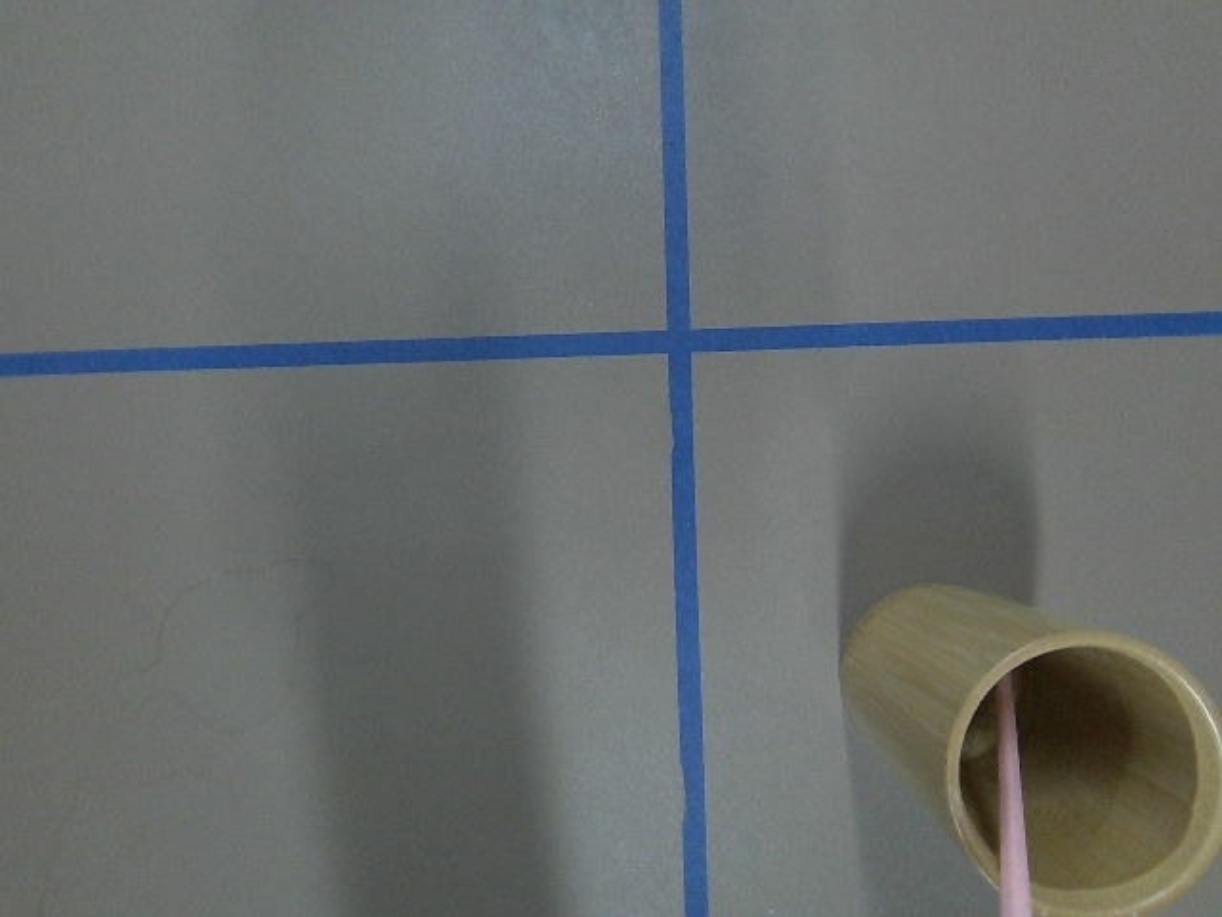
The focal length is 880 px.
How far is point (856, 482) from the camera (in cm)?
37.3
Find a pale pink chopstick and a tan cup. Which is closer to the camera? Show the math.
Pale pink chopstick: at (1016, 879), depth: about 23.9 cm
Tan cup: at (1117, 726), depth: about 29.2 cm
Compare the depths: 23.9 < 29.2
Answer: pale pink chopstick
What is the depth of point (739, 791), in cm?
37.2
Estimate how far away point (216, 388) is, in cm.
38.0
